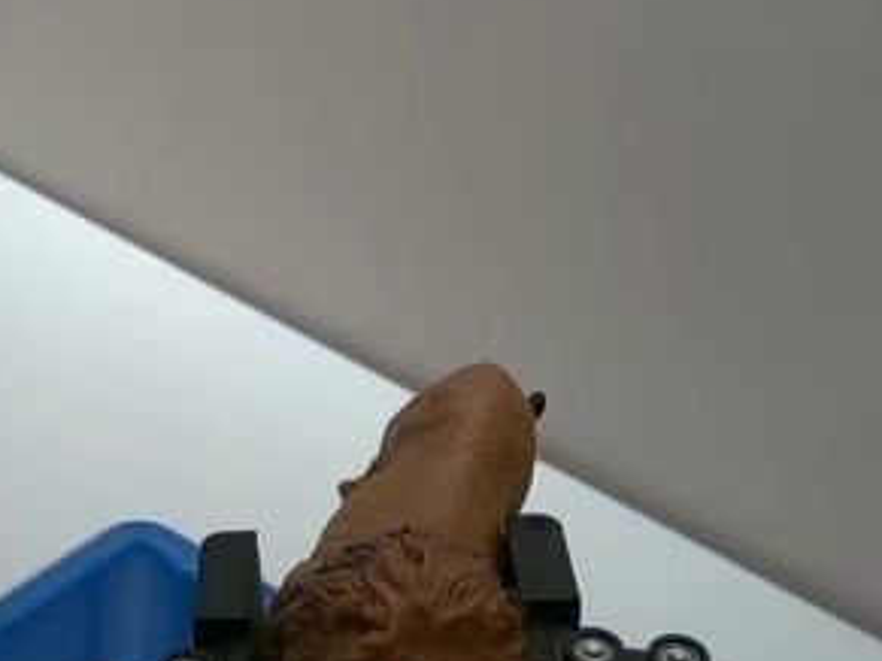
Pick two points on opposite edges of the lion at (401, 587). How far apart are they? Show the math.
Real size ≈ 2.9 cm
Edge pixels: (286, 582), (516, 593)
Size in the image = √((516 - 286)² + (593 - 582)²) = 230 px
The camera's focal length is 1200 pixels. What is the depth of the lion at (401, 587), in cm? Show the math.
Depth = focal length × real size / size in the image = 1200 × 2.9 / 230 = 15.1 cm
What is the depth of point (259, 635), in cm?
15.3
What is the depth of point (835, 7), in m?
0.426
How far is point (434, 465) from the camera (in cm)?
16.6
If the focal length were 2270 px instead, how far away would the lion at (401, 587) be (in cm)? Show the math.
Depth = focal length × real size / size in the image = 2270 × 2.9 / 230 = 28.6 cm
